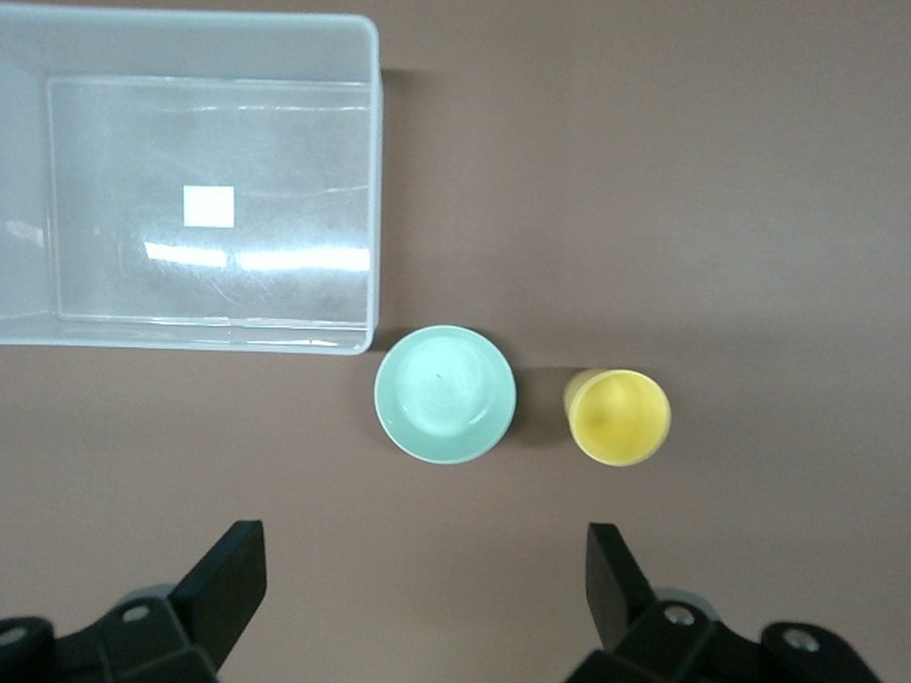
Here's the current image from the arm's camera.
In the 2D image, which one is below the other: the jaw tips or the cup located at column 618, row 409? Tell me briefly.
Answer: In the 2D image, the jaw tips are below the cup located at column 618, row 409.
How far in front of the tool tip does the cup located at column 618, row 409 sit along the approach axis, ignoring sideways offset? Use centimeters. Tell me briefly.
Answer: Roughly 33.1 centimeters.
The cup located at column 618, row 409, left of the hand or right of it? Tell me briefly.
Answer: Right for the cup located at column 618, row 409.
